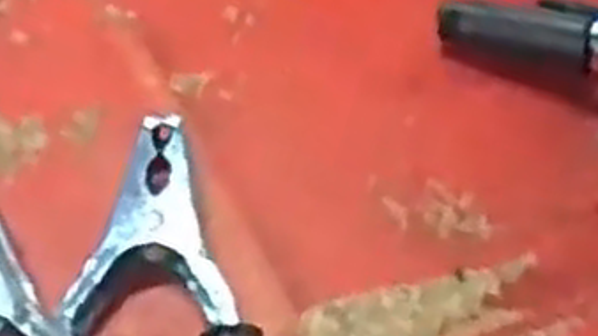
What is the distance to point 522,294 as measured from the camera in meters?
0.48

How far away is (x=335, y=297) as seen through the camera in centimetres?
47.7

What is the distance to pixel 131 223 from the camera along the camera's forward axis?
0.46 m

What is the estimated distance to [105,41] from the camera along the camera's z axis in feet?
1.75

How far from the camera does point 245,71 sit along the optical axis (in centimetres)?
53.2

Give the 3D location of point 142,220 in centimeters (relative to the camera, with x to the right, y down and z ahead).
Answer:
(-5.5, 1.8, 46.6)

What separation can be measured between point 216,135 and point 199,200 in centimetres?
3.4

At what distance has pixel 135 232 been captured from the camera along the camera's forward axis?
0.46 meters

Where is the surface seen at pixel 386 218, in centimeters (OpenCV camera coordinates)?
(3.3, 1.9, 49.9)

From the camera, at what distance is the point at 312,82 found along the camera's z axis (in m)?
0.53

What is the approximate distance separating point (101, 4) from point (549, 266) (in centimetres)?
20.8

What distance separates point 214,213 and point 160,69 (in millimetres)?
72

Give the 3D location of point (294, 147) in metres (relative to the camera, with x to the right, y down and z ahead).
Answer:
(-0.002, -0.008, 0.513)

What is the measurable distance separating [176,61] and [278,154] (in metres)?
0.06

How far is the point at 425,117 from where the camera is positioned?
1.729 ft

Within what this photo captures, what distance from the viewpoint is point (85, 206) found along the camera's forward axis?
1.616ft

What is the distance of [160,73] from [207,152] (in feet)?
0.14

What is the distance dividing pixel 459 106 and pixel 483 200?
0.141 feet
